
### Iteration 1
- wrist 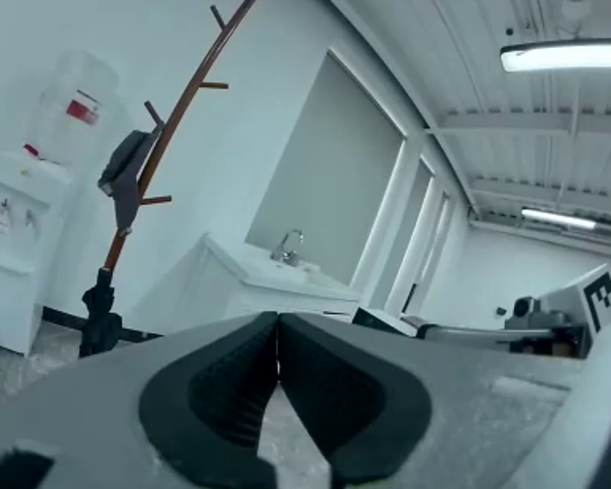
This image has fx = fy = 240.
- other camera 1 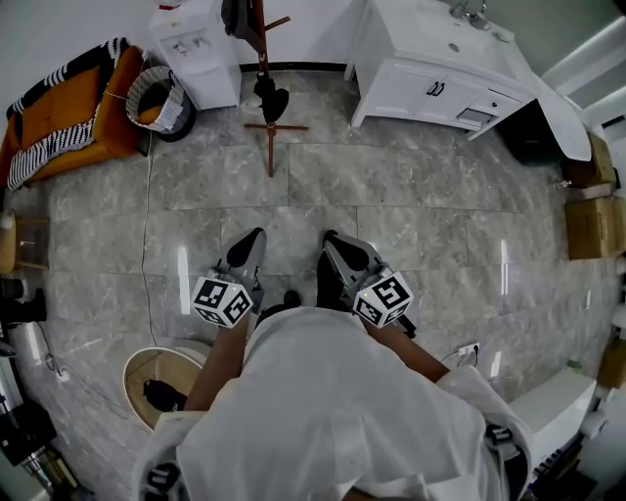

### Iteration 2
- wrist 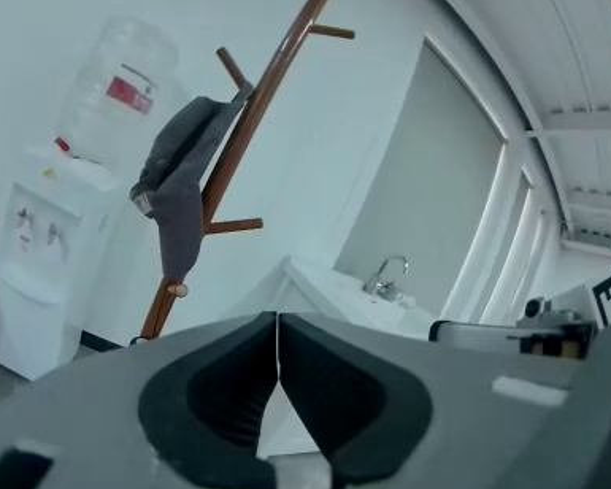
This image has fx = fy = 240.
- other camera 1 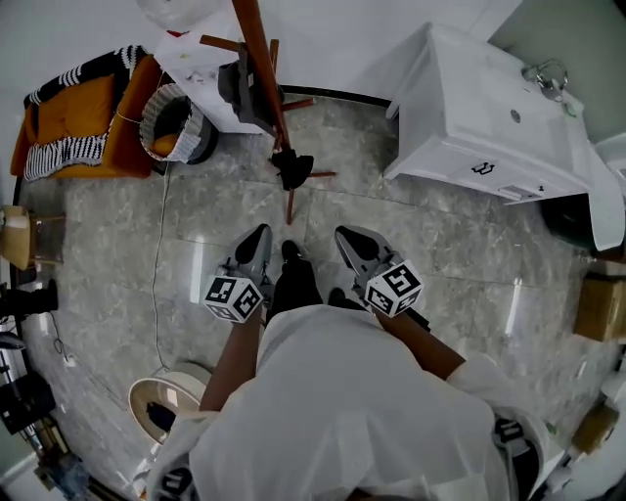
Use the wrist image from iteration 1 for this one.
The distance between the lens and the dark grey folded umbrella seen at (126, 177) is 48.3 centimeters.
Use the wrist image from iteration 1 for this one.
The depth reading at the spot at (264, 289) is 110.4 centimeters.
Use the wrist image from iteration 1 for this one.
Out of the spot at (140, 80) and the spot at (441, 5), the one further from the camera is the spot at (441, 5).
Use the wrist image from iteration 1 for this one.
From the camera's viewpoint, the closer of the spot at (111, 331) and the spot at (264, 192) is the spot at (111, 331).
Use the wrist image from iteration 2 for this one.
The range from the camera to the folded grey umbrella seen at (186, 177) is 26.2 centimeters.
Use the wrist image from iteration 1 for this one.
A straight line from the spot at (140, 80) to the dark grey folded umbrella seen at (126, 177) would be 82.2 centimeters long.
